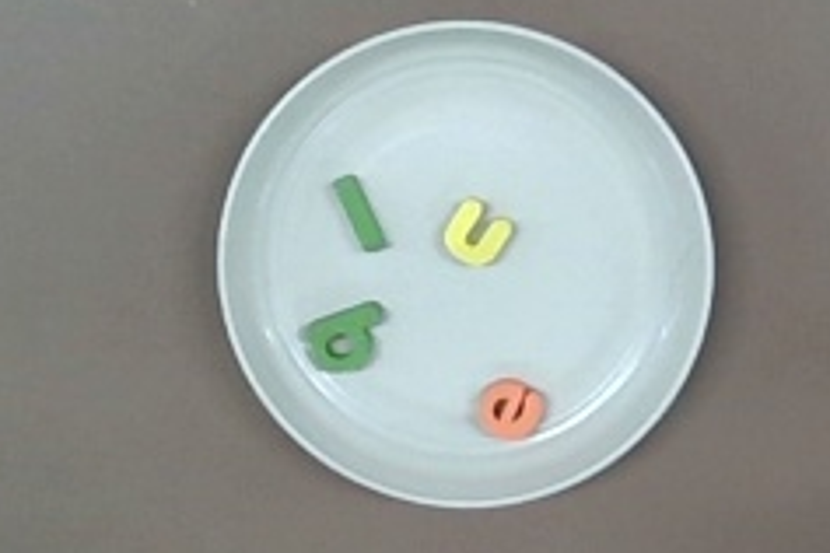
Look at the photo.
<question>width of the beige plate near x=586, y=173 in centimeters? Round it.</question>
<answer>20cm</answer>
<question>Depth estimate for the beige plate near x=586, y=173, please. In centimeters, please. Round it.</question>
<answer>56cm</answer>
